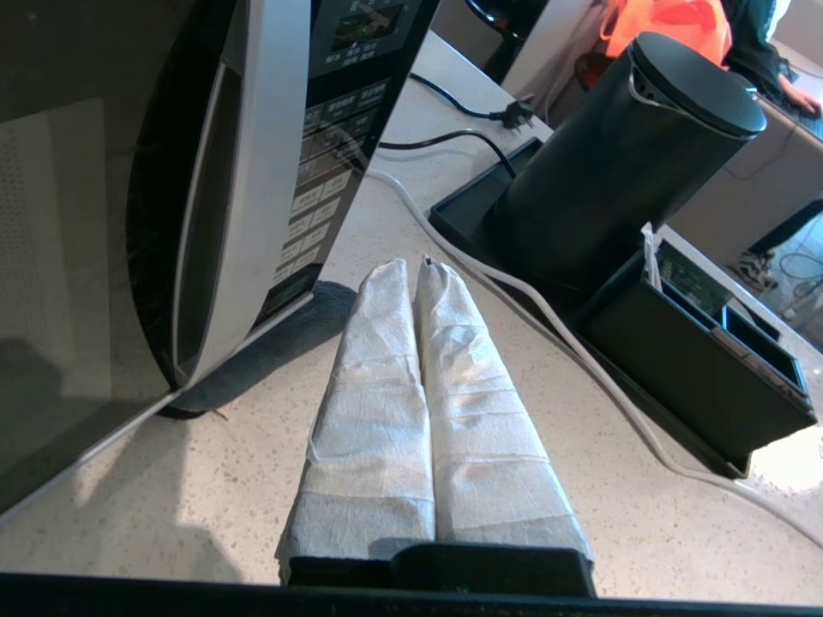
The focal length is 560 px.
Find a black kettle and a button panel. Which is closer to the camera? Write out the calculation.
Black kettle: pixel (611, 153), depth ≈ 42.2 cm
Button panel: pixel (336, 153), depth ≈ 25.9 cm
Compare the depths: 25.9 < 42.2
Closer: button panel
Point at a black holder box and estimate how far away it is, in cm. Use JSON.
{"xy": [705, 369], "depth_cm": 43.7}
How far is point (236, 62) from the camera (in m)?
0.152
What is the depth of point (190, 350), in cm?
24.7
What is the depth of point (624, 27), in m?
1.525
